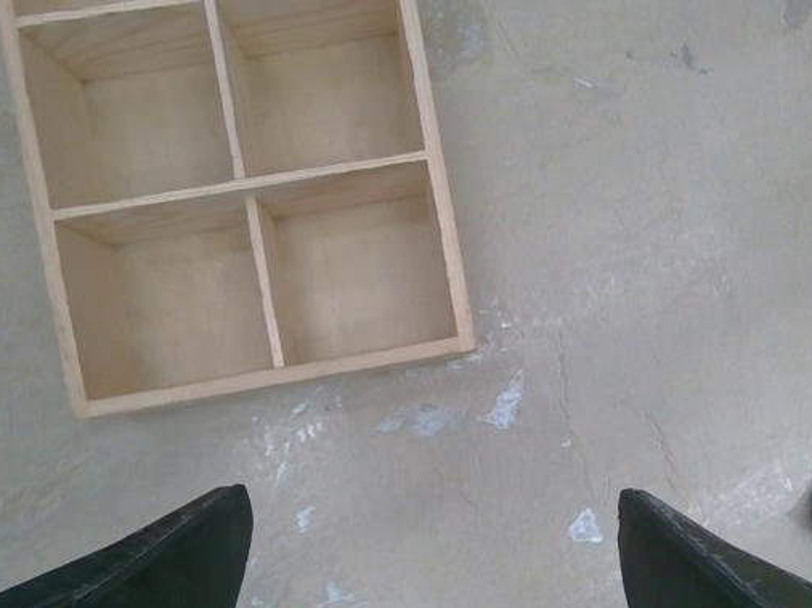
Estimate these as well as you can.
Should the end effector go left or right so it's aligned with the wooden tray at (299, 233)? left
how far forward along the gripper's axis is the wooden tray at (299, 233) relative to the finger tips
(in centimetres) roughly 18.8 centimetres
